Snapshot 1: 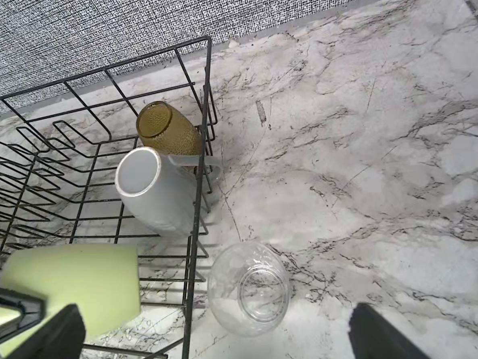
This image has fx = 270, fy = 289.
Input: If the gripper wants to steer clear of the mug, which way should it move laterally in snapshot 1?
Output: right
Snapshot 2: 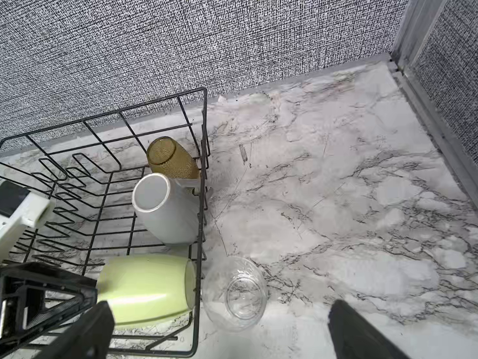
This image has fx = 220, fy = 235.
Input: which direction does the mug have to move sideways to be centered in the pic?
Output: right
